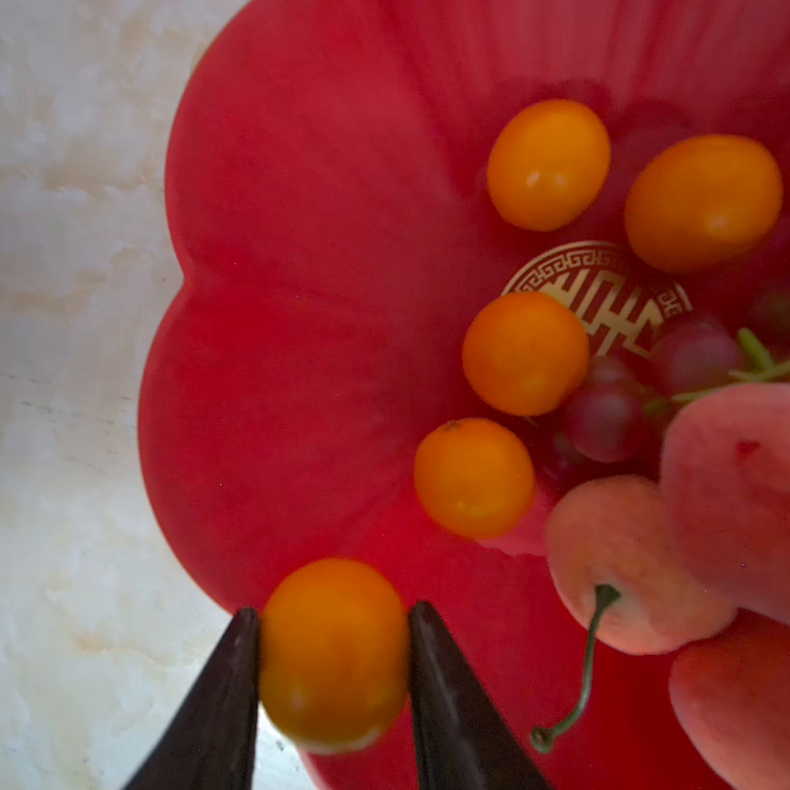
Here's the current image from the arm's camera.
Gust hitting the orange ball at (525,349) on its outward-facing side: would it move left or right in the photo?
left
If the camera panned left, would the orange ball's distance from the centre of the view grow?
yes
